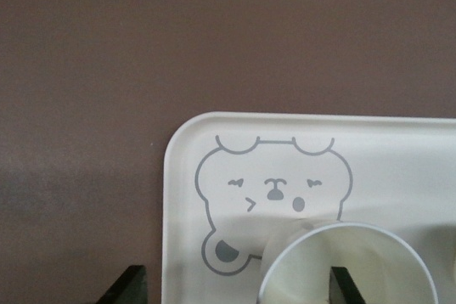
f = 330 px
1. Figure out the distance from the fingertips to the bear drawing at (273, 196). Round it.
7 centimetres from the fingertips.
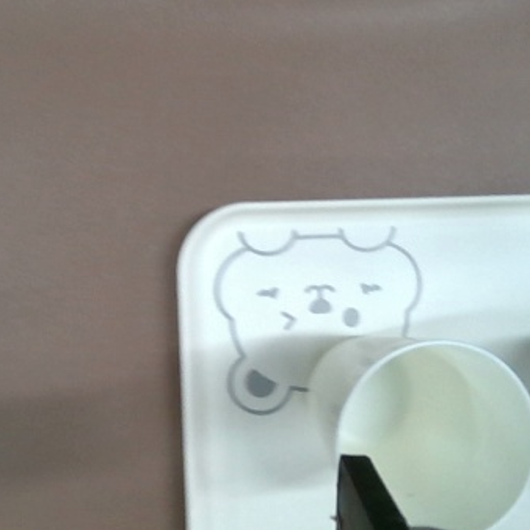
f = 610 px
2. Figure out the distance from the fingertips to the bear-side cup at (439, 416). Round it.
19 centimetres from the fingertips.
